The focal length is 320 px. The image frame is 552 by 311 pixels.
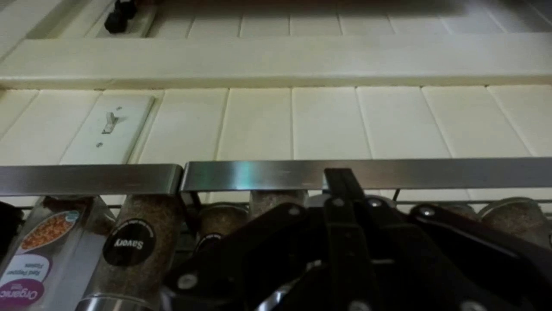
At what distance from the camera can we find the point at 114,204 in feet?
0.798

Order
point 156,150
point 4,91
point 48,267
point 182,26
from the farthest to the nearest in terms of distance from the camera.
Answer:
point 182,26, point 4,91, point 156,150, point 48,267

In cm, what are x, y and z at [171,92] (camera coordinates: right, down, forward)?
(-13.9, -8.4, 41.3)

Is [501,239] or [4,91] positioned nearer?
[501,239]

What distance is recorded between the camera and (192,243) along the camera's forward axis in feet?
0.803

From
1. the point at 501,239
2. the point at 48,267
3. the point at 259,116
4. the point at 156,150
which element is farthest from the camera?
the point at 259,116

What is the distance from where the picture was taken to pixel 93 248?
0.723 feet

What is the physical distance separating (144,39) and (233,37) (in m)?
0.132

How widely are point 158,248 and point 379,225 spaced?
143mm

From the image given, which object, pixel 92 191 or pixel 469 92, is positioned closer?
pixel 92 191

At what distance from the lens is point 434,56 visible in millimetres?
428

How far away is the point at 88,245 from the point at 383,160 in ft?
0.688

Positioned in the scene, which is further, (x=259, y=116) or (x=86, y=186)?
(x=259, y=116)

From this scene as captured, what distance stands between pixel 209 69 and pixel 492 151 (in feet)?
1.134

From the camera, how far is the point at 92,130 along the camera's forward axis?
1.196 ft

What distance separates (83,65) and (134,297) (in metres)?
0.372

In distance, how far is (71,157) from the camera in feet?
1.112

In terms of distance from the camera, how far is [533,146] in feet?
1.114

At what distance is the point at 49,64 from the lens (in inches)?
16.94

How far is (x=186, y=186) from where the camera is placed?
0.205m

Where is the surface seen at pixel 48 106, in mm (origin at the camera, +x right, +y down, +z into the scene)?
(-288, -62, 398)

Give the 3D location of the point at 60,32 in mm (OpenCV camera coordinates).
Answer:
(-355, -202, 516)

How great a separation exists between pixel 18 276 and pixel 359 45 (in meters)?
0.437
